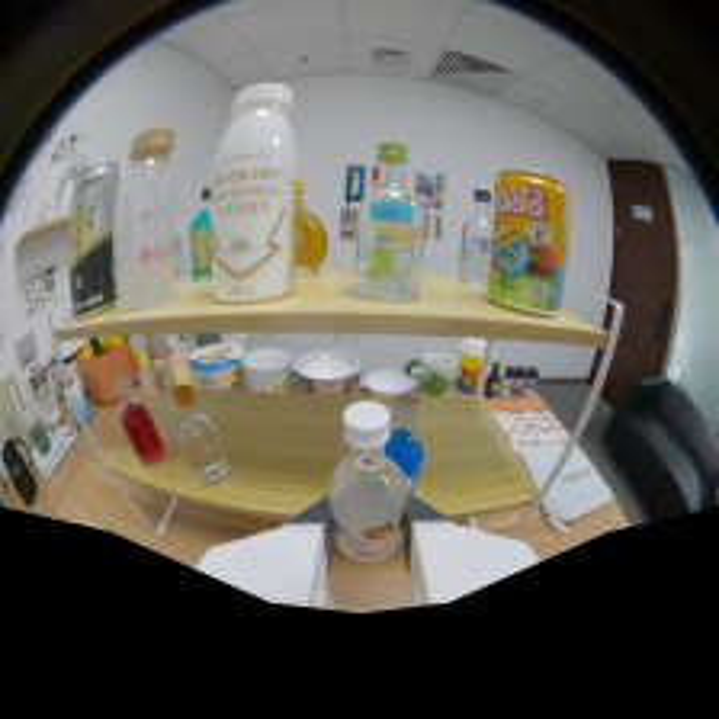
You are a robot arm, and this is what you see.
**camera to the wooden two-level shelf at (274,467) longer than camera to the tall white bottle at (255,194)? (Y/N)**
Y

**Say the depth of the yellow can at (528,242).**
13.2 centimeters

**I need to know which of point (158,463) and point (274,312) is farther from the camera.**
Point (158,463)

**Which is closer to the camera if you compare point (322,200) and point (425,463)?**
Point (425,463)

**In this picture, how far from the camera is point (345,505)?**
10.3 centimeters

**So how far away from us is point (389,213) in this picture?**
13.2 centimeters

